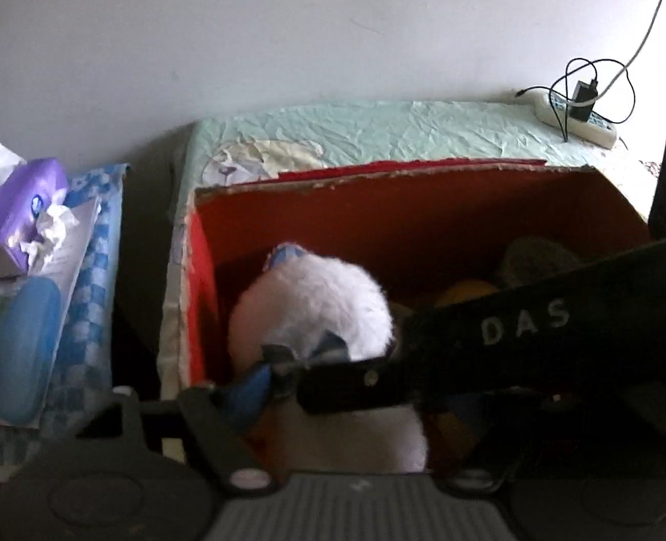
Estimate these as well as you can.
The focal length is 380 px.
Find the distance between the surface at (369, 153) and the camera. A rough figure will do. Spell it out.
Forty-five centimetres.
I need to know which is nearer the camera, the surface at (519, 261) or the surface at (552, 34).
The surface at (519, 261).
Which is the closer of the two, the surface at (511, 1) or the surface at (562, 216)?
The surface at (562, 216).
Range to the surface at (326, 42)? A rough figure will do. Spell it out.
Fifty centimetres.
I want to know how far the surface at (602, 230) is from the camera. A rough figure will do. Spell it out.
Twenty-four centimetres.
